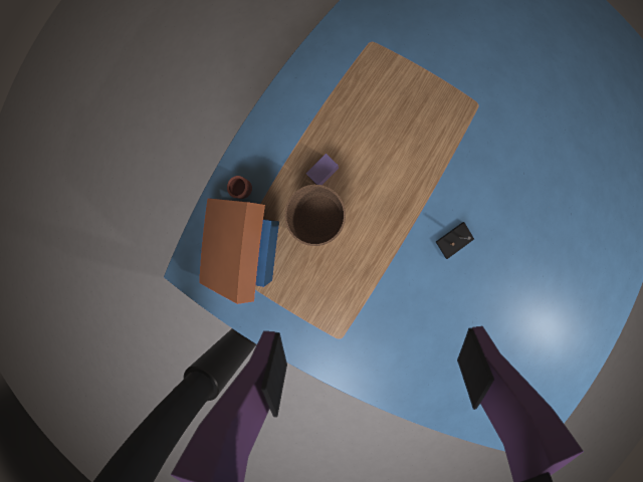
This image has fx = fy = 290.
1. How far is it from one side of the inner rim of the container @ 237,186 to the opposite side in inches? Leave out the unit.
1.3
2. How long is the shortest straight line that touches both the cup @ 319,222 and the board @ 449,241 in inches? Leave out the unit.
6.8
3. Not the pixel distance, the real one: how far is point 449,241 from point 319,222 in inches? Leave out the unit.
9.4
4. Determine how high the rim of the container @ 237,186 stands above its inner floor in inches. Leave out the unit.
1.1
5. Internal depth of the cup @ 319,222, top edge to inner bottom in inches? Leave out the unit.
2.8
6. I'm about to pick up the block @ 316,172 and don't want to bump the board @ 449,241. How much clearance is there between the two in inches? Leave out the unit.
8.8
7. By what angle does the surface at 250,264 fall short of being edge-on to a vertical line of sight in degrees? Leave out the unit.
32
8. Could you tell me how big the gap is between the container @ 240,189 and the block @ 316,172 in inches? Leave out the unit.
4.2
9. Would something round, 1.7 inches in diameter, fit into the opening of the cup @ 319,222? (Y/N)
Y.
